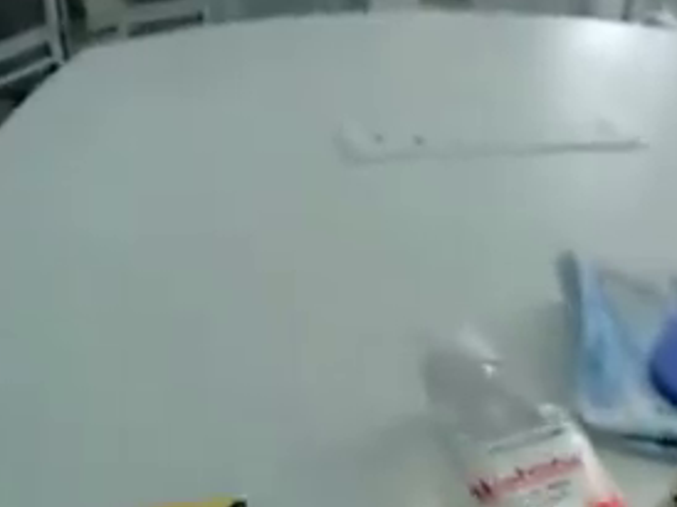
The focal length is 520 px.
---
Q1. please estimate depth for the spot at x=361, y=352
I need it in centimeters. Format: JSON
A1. {"value_cm": 25.7}

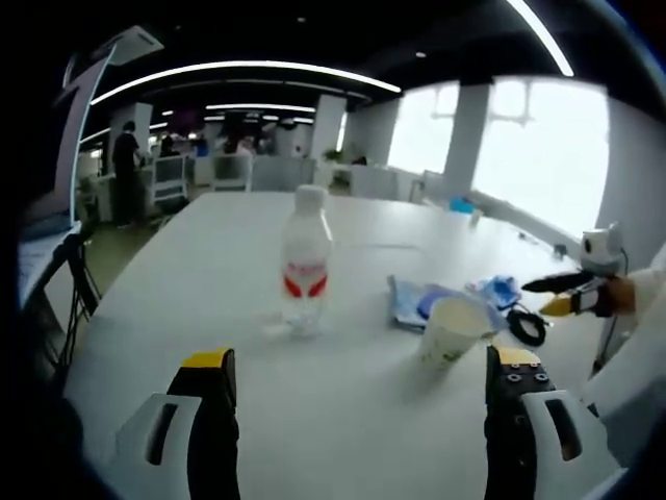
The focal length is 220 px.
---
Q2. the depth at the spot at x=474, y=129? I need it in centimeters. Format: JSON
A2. {"value_cm": 234.2}

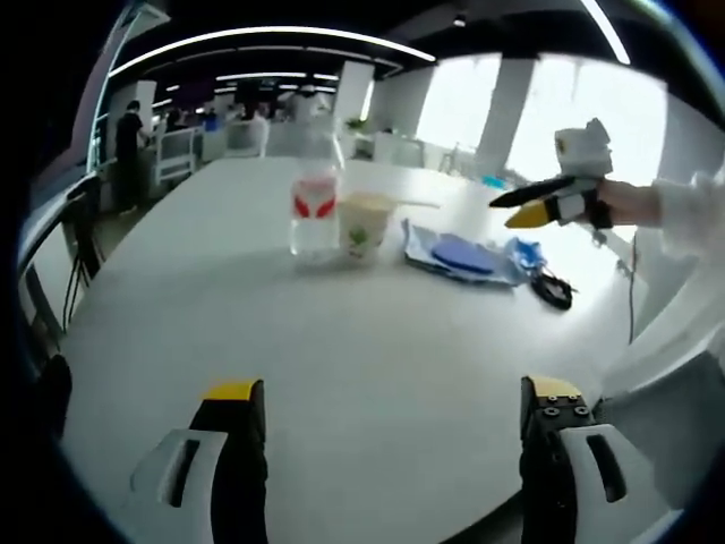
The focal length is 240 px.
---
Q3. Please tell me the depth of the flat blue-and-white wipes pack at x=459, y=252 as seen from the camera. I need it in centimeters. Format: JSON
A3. {"value_cm": 38.1}

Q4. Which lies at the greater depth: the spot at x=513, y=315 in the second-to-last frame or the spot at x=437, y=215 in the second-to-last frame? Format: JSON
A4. {"value": "spot at x=437, y=215 in the second-to-last frame"}

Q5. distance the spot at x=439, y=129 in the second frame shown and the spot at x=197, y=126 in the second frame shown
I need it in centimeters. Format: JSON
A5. {"value_cm": 385.0}

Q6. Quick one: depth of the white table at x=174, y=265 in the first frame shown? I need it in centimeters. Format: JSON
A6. {"value_cm": 32.4}

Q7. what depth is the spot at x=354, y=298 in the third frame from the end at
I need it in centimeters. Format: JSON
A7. {"value_cm": 29.0}

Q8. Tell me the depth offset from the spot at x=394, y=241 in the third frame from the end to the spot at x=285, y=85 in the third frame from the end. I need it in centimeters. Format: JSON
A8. {"value_cm": 24.8}

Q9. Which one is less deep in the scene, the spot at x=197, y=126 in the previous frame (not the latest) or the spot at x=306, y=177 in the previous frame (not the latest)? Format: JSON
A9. {"value": "spot at x=306, y=177 in the previous frame (not the latest)"}

